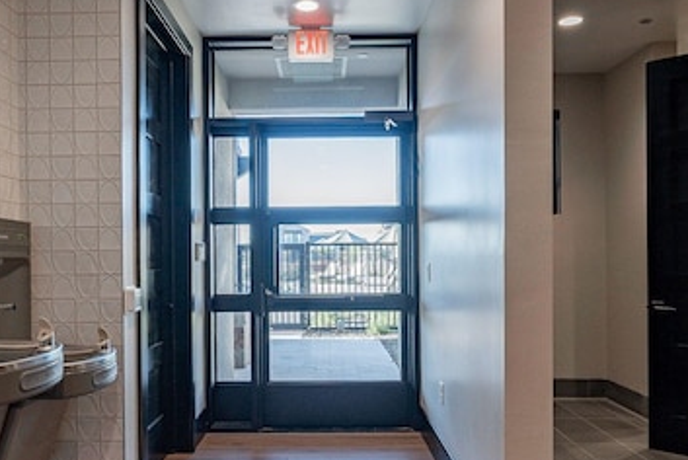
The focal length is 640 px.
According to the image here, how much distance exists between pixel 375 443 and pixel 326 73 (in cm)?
262

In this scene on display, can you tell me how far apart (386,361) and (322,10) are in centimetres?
240

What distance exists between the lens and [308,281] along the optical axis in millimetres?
4531

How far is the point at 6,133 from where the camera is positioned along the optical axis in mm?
2557

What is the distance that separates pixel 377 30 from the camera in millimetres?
4413

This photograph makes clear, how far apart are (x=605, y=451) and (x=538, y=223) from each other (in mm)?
2355

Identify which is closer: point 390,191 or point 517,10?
point 517,10

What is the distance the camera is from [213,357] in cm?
450

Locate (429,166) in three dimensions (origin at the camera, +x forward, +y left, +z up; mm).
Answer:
(4034, -528, 391)

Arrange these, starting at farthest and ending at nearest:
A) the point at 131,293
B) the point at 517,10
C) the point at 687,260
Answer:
the point at 687,260 > the point at 131,293 > the point at 517,10

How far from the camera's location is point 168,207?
393 cm

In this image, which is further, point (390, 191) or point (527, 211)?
point (390, 191)

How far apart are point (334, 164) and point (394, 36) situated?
0.97m

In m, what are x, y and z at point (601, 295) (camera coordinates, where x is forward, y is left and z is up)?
(5.37, -2.11, -0.54)

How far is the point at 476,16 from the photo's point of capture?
2739 millimetres

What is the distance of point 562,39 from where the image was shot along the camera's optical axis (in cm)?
474

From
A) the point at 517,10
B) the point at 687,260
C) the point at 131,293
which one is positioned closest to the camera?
the point at 517,10

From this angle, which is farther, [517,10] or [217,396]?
[217,396]

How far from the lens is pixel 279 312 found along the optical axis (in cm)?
452

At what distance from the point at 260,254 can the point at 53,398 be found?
7.96 feet

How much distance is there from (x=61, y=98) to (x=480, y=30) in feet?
5.77

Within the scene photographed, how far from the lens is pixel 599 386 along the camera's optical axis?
5.40 metres

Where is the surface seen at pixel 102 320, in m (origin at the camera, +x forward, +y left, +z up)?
(2.62, 1.00, -0.38)
